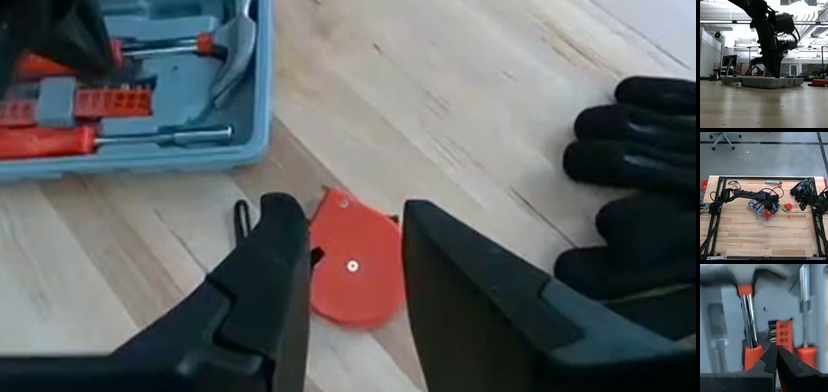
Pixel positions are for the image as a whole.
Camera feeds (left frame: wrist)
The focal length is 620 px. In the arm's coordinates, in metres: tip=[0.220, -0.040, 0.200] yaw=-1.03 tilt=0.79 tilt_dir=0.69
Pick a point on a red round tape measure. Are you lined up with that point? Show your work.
Red round tape measure: pixel (350, 280)
Where the gripper would land if it went straight down: (388, 341)
Error right in the image: about -0.016 m
Error up in the image: about 0.026 m
Image right, in the arm's axes = (cos(yaw), sin(yaw)) = (cos(-1.03), sin(-1.03)) = (0.515, -0.857)
Image up, in the arm's axes = (-sin(yaw), cos(yaw)) = (0.857, 0.515)
Move = error right * image right + error up * image up = -0.016 * (0.515, -0.857) + 0.026 * (0.857, 0.515) = (0.014, 0.027) m
Goal = tip + move = (0.220, -0.040) + (0.014, 0.027) = (0.234, -0.013) m
Distance to move = sqrt(0.014^2 + 0.027^2) = 0.030 m
Lined up (within 0.02 m)? 0.030 >= 0.02, so no
